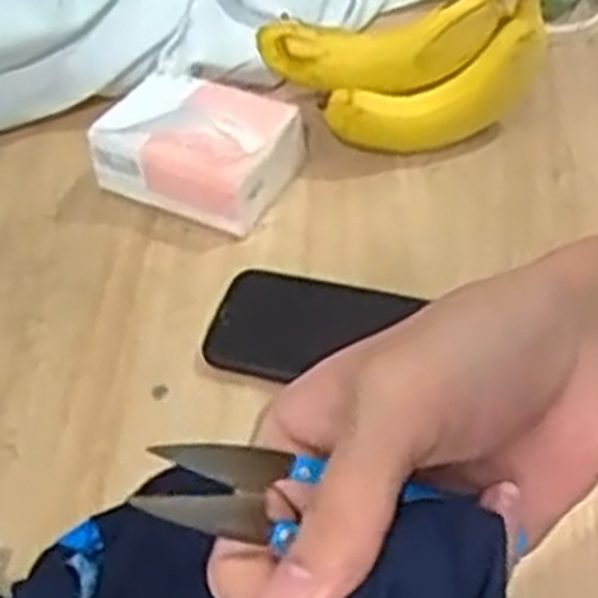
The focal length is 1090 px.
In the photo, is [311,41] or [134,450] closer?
[134,450]

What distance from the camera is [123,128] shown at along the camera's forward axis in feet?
2.39

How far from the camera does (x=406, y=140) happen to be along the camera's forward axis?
760mm

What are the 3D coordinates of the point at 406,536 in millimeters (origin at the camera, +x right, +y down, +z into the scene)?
(29, 63, 296)

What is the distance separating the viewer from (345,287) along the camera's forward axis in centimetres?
68.6

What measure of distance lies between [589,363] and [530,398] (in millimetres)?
27

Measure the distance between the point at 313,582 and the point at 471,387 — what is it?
0.07 meters

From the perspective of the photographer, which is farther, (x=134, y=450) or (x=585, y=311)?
(x=134, y=450)

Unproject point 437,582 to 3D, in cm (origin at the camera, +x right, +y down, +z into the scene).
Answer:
(3.7, 7.6, 29.8)

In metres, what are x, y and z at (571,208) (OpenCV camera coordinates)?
(0.182, -0.061, 0.734)

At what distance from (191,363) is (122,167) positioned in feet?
0.55

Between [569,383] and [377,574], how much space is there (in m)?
0.08

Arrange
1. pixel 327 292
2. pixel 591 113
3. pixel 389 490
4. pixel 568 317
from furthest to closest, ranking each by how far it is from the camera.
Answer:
pixel 591 113
pixel 327 292
pixel 568 317
pixel 389 490

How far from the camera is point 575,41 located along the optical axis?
836 millimetres

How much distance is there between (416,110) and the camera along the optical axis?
2.447 ft

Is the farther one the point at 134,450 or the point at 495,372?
the point at 134,450

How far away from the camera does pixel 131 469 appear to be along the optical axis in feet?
1.99

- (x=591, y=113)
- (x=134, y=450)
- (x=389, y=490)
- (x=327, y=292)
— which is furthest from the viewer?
(x=591, y=113)

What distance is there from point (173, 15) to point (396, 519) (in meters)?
0.59

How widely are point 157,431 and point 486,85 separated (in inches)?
12.70

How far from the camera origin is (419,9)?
34.47 inches

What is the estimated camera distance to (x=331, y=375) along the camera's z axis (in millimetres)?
324

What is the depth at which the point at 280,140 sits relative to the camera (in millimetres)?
728
